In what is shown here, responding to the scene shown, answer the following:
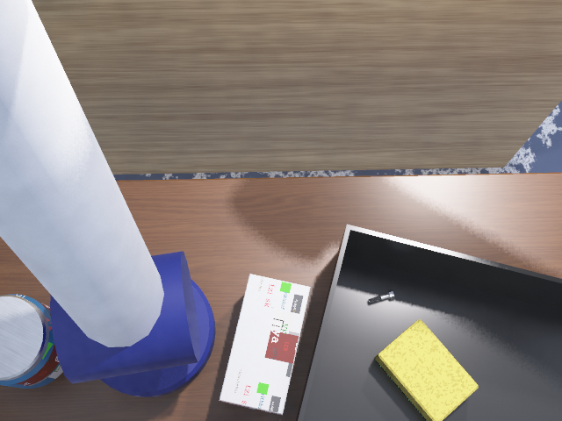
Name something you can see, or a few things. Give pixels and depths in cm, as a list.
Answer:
- sponge (426,372): 79.1 cm
- jar (10,342): 74.6 cm
- box (265,345): 76.8 cm

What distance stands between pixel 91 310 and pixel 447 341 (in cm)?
41.7

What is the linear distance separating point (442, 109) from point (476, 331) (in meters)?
0.619

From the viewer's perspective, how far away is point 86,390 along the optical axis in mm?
830

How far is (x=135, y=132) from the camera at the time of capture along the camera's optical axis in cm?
145.8

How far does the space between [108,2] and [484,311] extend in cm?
61.0

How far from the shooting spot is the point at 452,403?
78.3 cm

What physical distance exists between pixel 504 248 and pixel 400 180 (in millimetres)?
141

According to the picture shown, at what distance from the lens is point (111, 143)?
150.9 cm

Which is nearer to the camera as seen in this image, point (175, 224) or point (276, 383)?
point (276, 383)

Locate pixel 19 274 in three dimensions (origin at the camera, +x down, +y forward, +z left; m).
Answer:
(0.071, 0.864, 0.285)

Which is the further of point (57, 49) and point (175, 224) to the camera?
point (57, 49)

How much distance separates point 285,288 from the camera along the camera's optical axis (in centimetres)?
78.3

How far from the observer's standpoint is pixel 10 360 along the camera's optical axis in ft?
2.433

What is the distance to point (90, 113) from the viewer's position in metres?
1.366

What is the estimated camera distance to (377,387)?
0.827m

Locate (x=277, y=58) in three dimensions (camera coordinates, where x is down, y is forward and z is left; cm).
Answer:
(-23.0, 117.3, 0.4)
